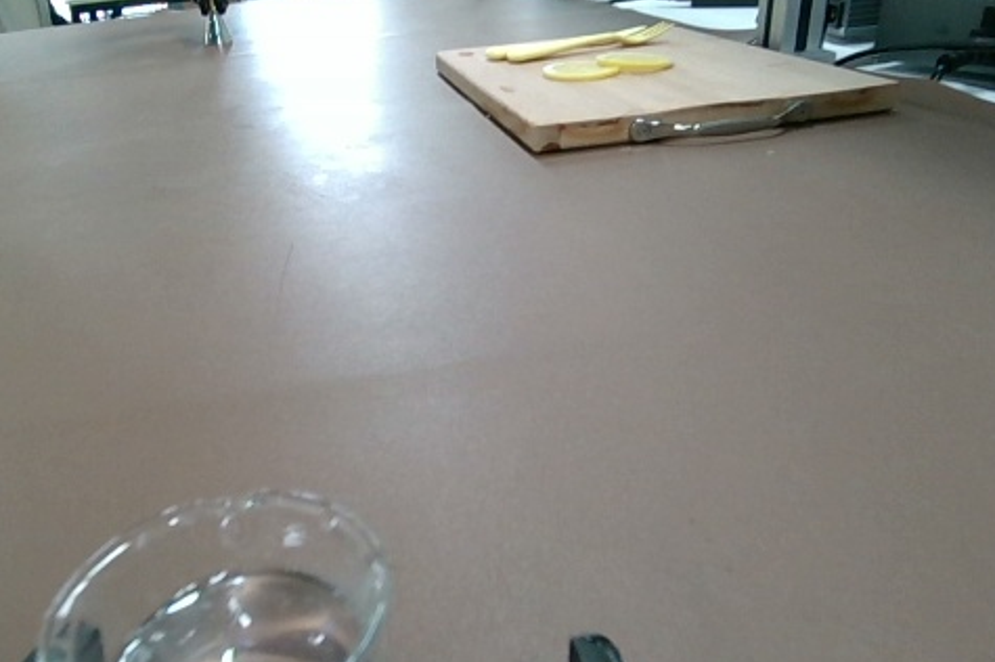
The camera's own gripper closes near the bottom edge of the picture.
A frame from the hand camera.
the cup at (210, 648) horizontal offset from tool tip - 0.03 meters left
